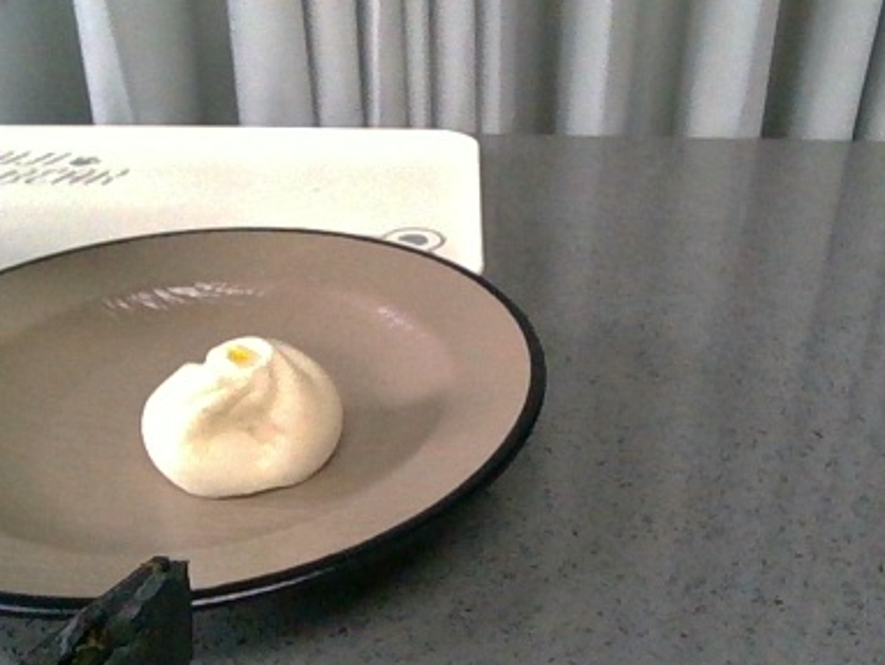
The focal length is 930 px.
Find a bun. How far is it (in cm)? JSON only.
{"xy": [237, 420], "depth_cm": 26.3}
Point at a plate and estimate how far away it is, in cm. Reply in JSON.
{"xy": [8, 462], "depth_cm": 29.3}
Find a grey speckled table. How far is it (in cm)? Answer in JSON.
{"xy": [844, 415], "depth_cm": 36.7}
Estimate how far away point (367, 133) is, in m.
0.66
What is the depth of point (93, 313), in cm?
35.4
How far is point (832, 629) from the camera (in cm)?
26.5
